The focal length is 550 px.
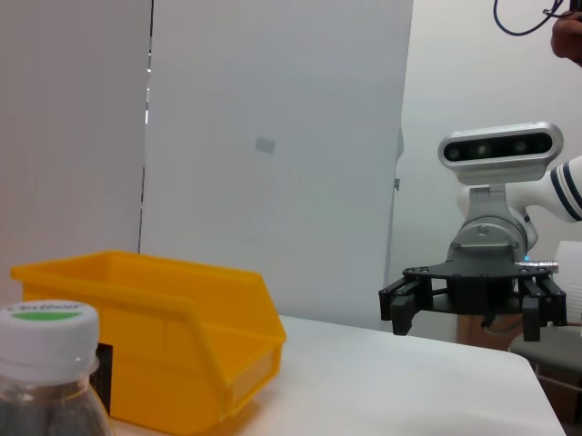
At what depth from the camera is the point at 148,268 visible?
1.967 feet

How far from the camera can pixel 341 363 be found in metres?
0.668

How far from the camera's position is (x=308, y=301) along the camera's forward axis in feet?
2.898

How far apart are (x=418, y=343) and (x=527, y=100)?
213.7cm

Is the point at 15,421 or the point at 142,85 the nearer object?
the point at 15,421

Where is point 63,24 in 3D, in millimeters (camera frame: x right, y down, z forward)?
(-267, -236, 674)

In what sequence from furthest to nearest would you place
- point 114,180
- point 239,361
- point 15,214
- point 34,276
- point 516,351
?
point 516,351 > point 114,180 > point 15,214 > point 239,361 > point 34,276

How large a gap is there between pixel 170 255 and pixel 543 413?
0.586m

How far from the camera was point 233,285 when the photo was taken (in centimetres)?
56.5

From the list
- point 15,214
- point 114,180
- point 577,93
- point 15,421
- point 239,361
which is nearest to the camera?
point 15,421

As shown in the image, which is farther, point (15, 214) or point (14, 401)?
point (15, 214)

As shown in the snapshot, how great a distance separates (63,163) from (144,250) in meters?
0.257

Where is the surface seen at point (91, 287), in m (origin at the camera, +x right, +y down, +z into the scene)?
(-0.162, 0.056, 0.469)

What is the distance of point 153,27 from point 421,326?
233.9 cm

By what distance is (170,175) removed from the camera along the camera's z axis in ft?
2.956

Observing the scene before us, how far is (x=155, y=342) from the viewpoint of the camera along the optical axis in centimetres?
45.6

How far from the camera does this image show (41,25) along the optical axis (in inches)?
25.16

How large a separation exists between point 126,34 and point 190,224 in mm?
302

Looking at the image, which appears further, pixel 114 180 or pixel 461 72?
pixel 461 72

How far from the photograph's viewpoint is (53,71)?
66.6 cm

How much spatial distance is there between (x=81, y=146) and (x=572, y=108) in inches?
94.34

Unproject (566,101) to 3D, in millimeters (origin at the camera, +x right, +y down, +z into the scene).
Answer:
(1262, -537, 2512)

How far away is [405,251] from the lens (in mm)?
2839
